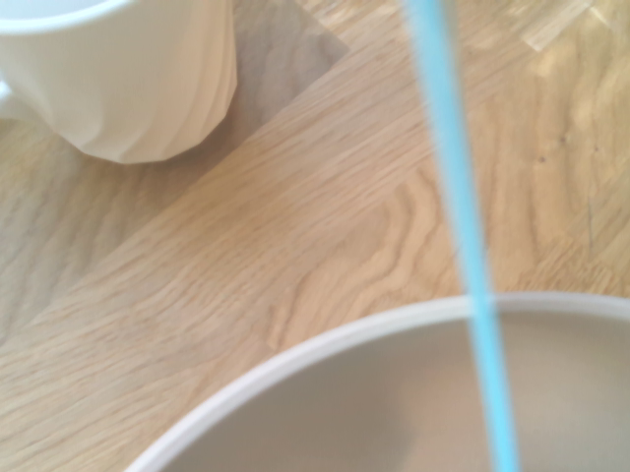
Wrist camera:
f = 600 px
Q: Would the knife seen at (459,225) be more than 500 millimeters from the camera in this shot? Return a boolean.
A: False
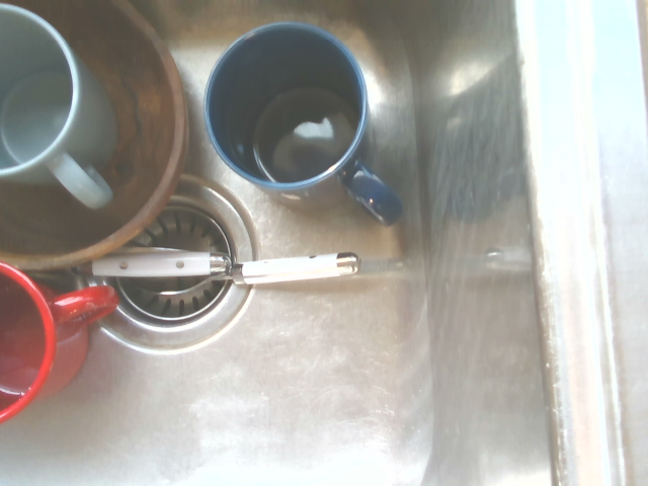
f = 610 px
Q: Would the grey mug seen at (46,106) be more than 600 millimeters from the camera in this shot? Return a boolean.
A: False
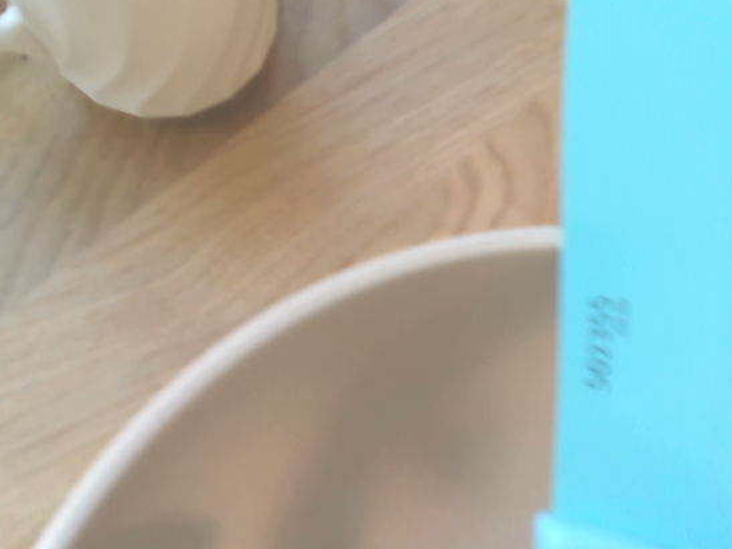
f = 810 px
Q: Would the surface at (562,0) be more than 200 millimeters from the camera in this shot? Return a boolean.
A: True
